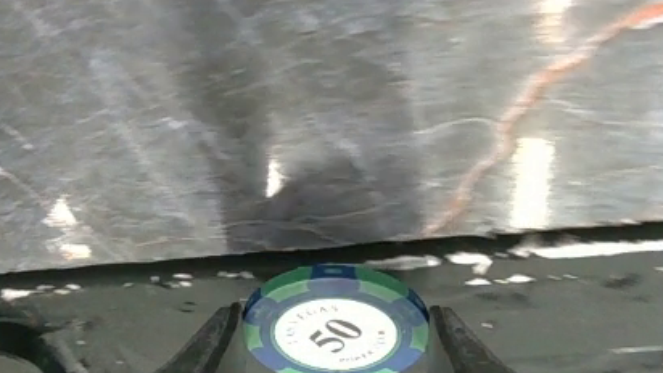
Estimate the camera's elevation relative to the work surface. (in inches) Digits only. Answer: 4.2
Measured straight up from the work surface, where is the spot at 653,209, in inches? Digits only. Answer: 0.0
